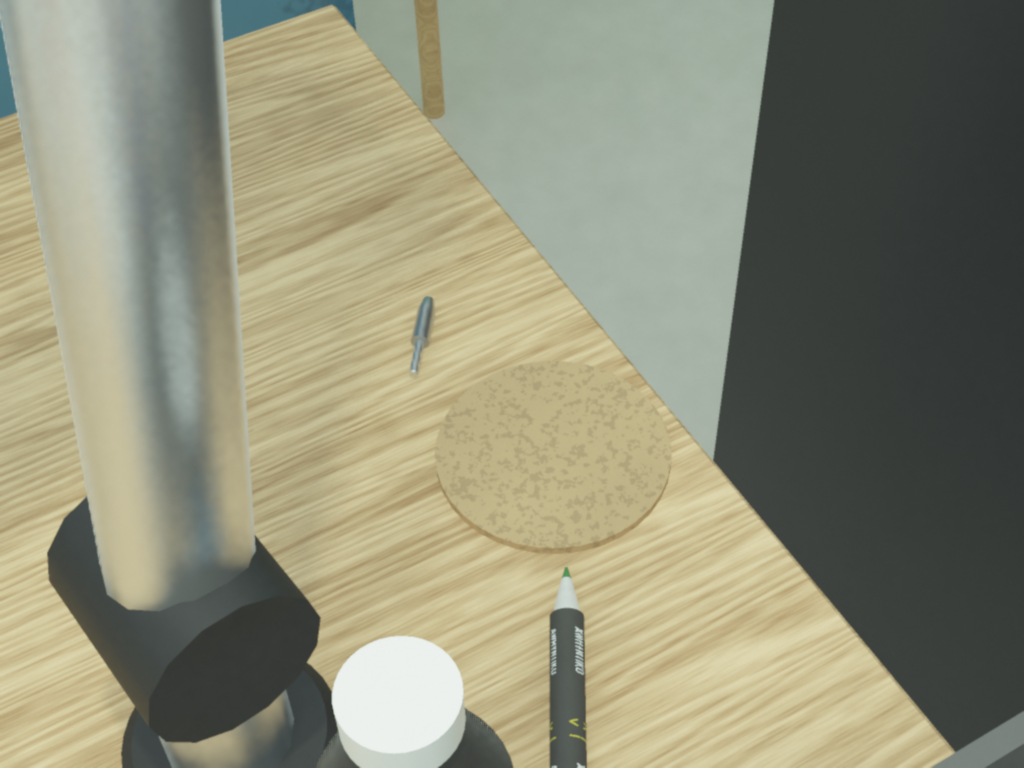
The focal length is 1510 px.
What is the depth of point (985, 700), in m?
1.12
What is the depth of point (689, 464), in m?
0.59
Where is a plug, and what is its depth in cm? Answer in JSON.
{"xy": [421, 332], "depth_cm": 63.3}
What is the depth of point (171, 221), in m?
0.31
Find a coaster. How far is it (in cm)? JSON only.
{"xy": [553, 457], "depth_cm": 59.4}
